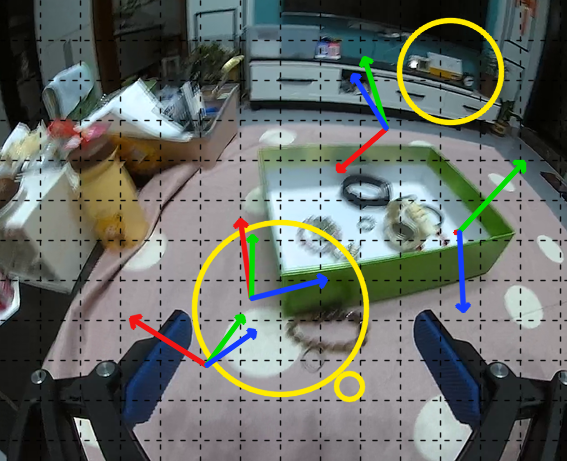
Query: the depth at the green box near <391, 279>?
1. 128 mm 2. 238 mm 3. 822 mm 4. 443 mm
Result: 2
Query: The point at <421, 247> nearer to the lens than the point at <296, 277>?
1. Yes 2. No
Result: 2
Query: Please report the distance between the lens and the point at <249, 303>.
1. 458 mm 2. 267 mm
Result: 2
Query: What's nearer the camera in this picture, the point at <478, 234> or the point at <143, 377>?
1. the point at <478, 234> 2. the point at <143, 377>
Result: 2
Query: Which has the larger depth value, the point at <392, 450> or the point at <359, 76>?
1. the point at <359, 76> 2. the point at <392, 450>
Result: 1
